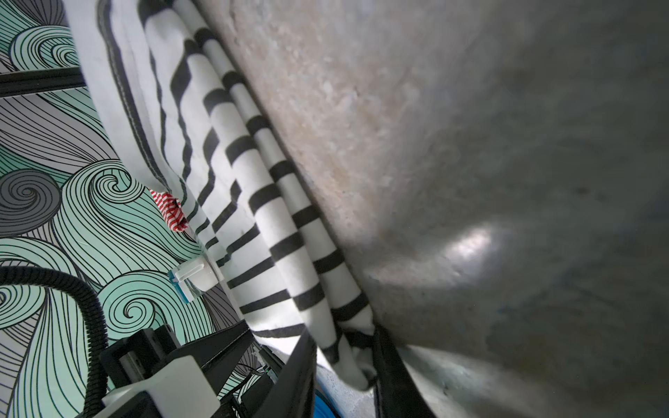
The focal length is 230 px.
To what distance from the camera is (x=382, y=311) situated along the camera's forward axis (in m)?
0.087

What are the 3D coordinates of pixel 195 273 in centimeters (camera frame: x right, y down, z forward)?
(-35.0, 15.0, 55.6)

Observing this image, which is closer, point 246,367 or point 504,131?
point 504,131

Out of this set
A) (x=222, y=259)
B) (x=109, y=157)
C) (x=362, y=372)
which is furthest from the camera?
(x=109, y=157)

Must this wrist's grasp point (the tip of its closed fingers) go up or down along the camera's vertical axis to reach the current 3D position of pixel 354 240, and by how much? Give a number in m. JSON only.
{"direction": "up", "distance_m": 0.039}

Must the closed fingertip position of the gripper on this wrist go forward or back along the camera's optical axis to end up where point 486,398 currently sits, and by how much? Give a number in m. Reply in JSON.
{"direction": "back", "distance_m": 0.028}

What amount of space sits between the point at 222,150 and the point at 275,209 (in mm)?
29

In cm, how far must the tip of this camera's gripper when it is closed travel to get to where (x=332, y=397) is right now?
15.9

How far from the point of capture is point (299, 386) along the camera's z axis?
0.065 meters

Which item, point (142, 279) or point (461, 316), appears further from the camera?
point (142, 279)

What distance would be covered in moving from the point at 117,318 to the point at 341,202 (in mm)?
761

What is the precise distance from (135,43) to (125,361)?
189mm

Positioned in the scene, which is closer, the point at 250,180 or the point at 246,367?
the point at 250,180

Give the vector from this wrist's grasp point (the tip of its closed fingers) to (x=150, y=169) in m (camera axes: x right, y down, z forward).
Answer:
(-0.126, -0.073, 0.060)

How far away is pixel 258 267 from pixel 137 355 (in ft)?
0.454

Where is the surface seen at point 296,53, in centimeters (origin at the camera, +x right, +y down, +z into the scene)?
(-1.2, -3.8, 6.2)

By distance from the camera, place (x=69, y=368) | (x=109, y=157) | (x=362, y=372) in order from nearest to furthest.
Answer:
(x=362, y=372), (x=69, y=368), (x=109, y=157)

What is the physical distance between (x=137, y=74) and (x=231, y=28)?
0.057 metres

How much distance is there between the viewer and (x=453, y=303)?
0.060 meters

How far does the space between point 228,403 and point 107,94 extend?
12.08 inches

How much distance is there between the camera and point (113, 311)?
1.820 ft

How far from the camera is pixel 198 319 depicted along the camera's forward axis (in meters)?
0.635

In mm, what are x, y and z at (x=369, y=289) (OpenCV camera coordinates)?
(10, 29, 87)

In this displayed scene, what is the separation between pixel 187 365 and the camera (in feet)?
0.404

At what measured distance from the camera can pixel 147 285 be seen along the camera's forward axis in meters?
0.596

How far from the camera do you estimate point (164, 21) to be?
7.2cm

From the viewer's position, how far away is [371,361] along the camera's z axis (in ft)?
0.280
